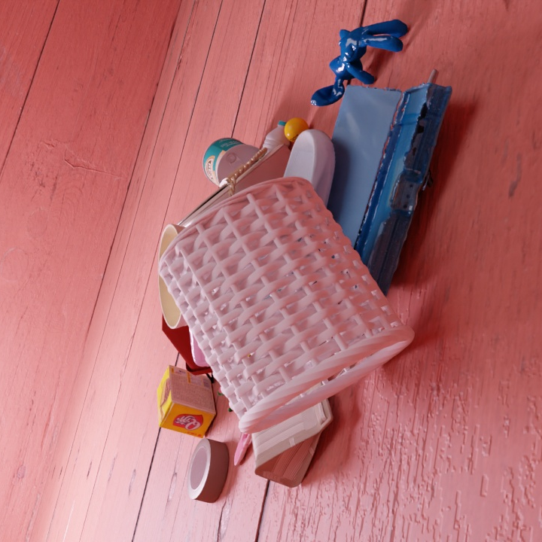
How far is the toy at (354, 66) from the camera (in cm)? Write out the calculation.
Edges: (395, 19), (321, 106)
True span ≈ 16.1 cm
Span in the image = √((395 - 321)² + (106 - 19)²) = 114 px
Focal length ≈ 690 px
Distance = focal length · true span / span in the image = 690 · 16.1 / 114 = 97.4 cm
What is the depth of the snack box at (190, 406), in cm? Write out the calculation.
Edges: (186, 370), (186, 434)
True span ≈ 11.1 cm
Span in the image = 434 - 370 = 64 px
Distance = focal length · true span / span in the image = 690 · 11.1 / 64 = 119.7 cm
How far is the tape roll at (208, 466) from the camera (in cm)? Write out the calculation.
Edges: (214, 440), (201, 501)
True span ≈ 9.7 cm
Span in the image = √((214 - 201)² + (501 - 440)²) = 62 px
Distance = focal length · true span / span in the image = 690 · 9.7 / 62 = 108.0 cm
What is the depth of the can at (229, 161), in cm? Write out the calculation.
Edges: (211, 182), (250, 144)
True span ≈ 10.4 cm
Span in the image = √((250 - 211)² + (182 - 144)²) = 54 px
Distance = focal length · true span / span in the image = 690 · 10.4 / 54 = 132.9 cm
